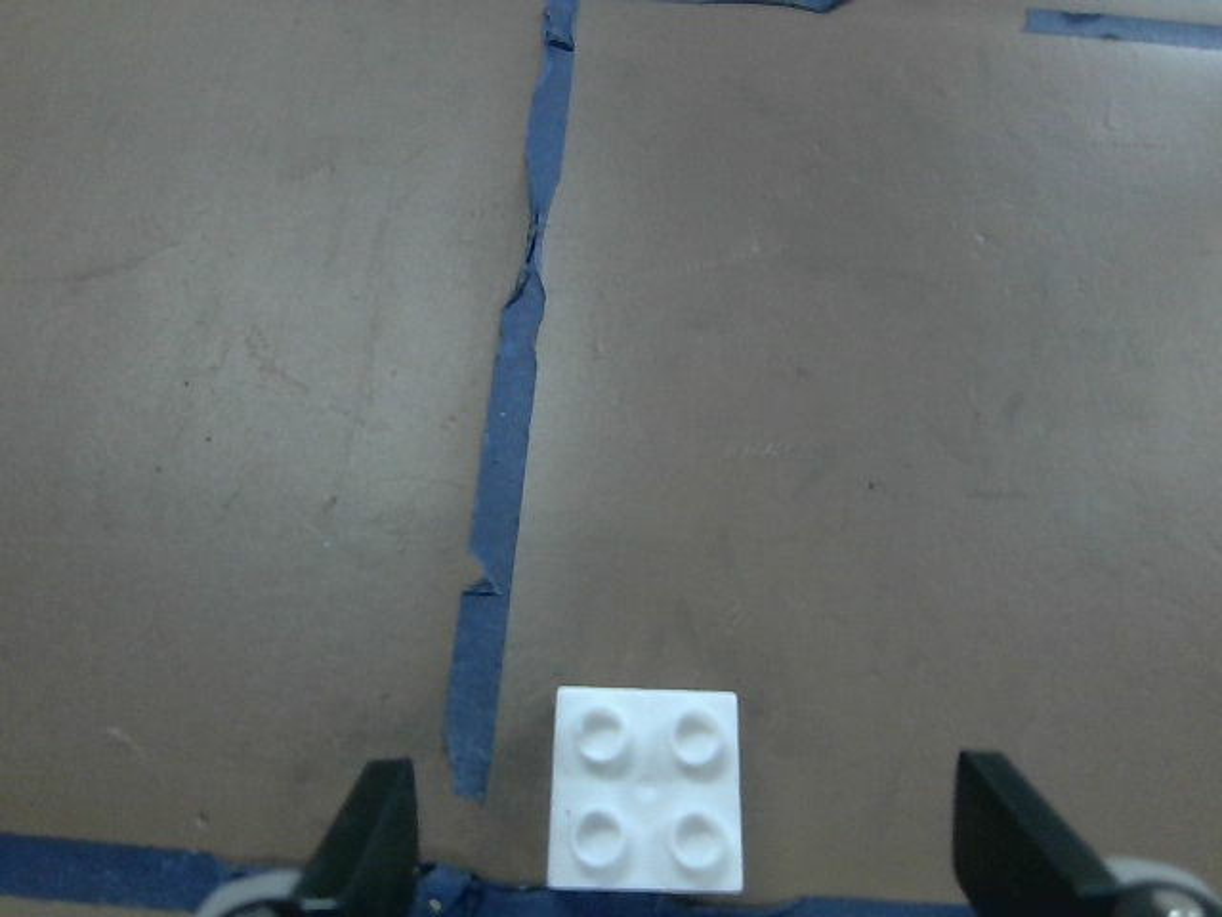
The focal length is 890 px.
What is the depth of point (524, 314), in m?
0.212
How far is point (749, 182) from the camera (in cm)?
23.1
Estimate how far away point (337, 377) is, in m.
0.203
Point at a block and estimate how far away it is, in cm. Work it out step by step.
Location: (646, 812)
Edge pixels: (552, 787), (737, 792)
Span in pixels = √((737 - 552)² + (792 - 787)²) = 185 px
True span ≈ 3.1 cm
Depth = focal length · true span / span in pixels = 890 · 3.1 / 185 = 14.9 cm
